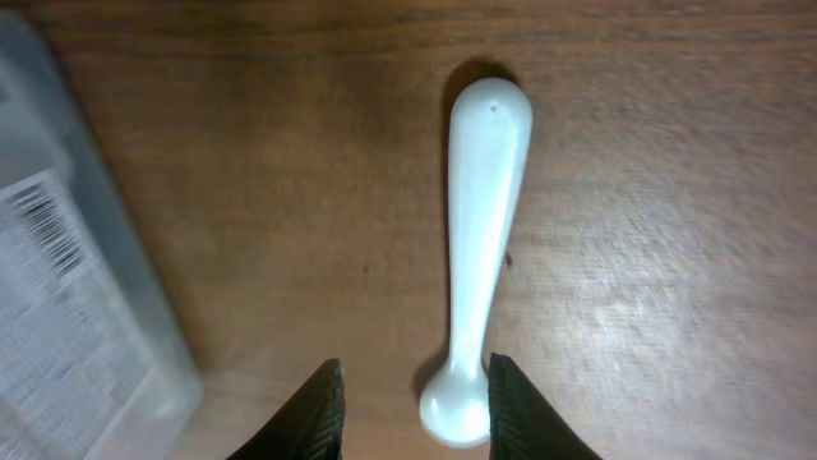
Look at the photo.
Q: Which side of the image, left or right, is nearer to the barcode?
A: left
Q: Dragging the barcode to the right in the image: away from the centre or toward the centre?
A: toward the centre
